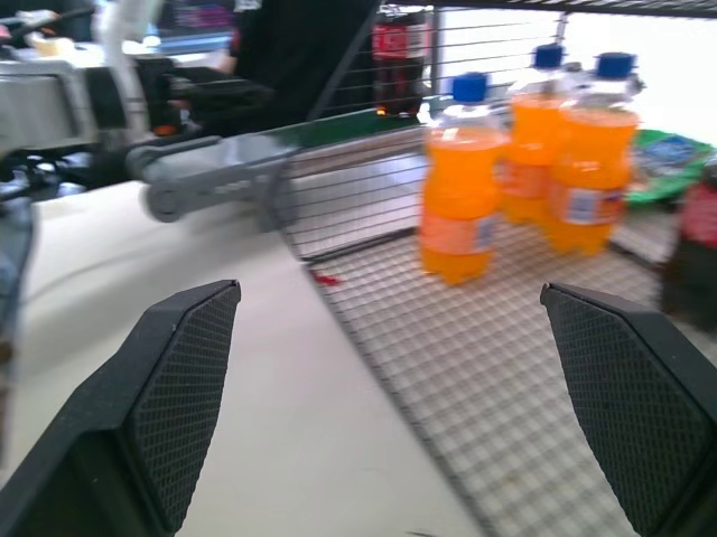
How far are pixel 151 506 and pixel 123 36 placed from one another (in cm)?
38.7

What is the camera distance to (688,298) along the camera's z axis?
0.30m

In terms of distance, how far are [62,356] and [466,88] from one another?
0.35m

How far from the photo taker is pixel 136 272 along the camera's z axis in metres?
0.41

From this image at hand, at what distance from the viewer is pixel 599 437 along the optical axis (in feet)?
0.26

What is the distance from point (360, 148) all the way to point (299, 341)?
0.24 m

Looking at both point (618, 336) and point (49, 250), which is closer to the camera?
point (618, 336)

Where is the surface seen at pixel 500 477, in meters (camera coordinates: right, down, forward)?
(0.075, 0.108, 0.225)

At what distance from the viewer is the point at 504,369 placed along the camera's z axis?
28.2cm

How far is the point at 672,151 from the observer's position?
1.694 ft

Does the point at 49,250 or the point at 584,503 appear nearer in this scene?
the point at 584,503

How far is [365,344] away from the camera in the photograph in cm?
31.0

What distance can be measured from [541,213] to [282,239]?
0.24m

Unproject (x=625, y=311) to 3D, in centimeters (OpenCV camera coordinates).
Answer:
(4.7, 0.8, 7.5)

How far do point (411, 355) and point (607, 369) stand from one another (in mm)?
226

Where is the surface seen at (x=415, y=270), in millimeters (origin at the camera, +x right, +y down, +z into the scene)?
(53, 2, 379)

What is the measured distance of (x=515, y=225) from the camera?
1.387 feet

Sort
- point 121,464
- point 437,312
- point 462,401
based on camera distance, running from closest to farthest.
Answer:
1. point 121,464
2. point 462,401
3. point 437,312

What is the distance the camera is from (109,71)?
0.33 m

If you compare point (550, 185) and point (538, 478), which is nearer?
point (538, 478)

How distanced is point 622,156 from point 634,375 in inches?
13.30

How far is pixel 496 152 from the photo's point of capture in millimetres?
311

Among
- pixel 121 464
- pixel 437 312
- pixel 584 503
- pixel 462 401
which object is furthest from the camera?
pixel 437 312
